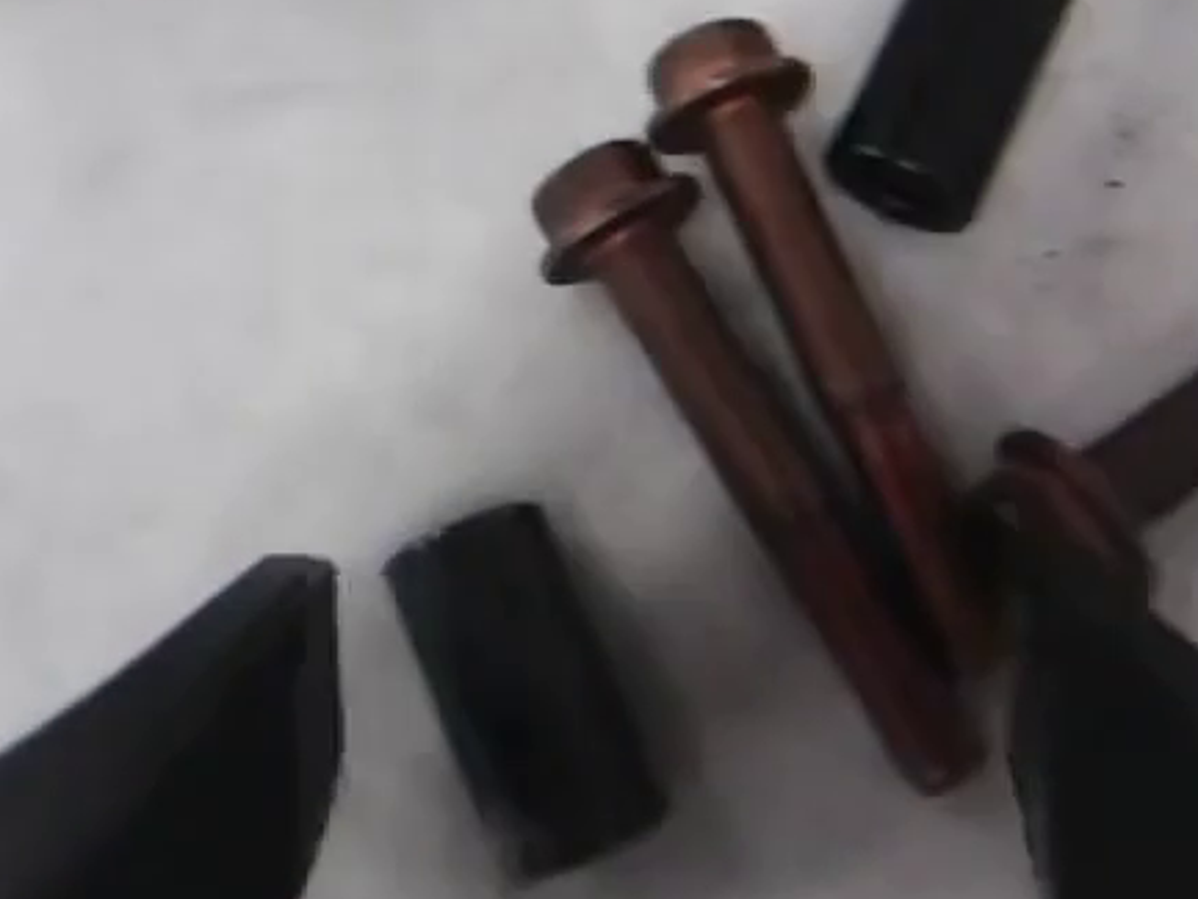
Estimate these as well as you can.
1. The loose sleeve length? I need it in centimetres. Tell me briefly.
Maybe 3.5 cm.
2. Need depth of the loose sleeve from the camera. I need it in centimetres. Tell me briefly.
Looks like 13.4 cm.
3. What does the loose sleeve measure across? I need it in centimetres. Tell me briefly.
Just about 1.8 cm.
